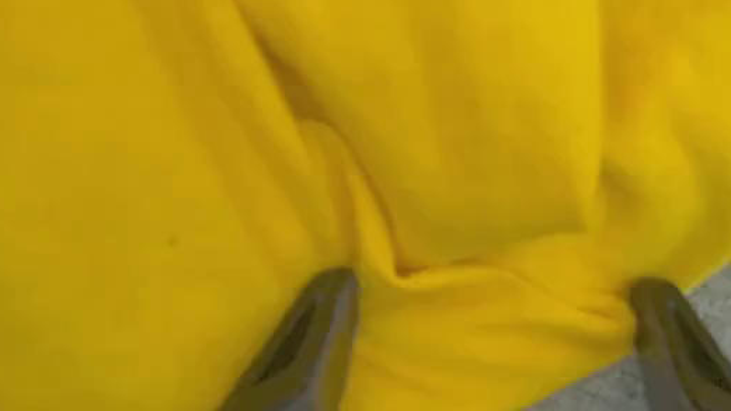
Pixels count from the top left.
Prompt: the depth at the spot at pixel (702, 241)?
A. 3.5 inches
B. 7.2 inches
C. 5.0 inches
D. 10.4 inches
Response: A

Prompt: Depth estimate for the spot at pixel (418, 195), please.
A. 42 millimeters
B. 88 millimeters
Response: B

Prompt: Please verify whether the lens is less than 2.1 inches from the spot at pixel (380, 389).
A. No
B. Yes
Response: A

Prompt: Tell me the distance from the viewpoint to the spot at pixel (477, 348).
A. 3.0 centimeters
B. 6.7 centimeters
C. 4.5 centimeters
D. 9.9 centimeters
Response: D

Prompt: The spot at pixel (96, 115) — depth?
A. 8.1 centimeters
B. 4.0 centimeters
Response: A

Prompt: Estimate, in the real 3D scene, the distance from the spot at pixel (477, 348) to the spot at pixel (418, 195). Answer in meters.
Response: 0.026 meters

